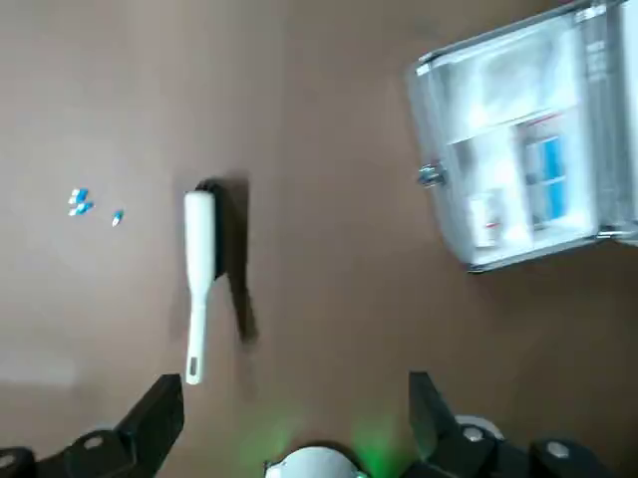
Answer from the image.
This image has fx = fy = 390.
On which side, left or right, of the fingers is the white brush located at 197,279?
left
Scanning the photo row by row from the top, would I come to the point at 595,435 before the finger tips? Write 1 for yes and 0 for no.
0
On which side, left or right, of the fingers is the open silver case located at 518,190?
right
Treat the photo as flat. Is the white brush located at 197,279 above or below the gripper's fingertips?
above
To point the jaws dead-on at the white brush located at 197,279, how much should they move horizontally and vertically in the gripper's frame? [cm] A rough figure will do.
left by 17, then down by 5
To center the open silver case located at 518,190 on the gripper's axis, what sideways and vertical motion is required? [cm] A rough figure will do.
right by 24, then up by 8
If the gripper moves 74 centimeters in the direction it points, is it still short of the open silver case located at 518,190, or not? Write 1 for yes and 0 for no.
0
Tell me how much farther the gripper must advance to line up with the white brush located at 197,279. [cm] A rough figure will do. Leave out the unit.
39
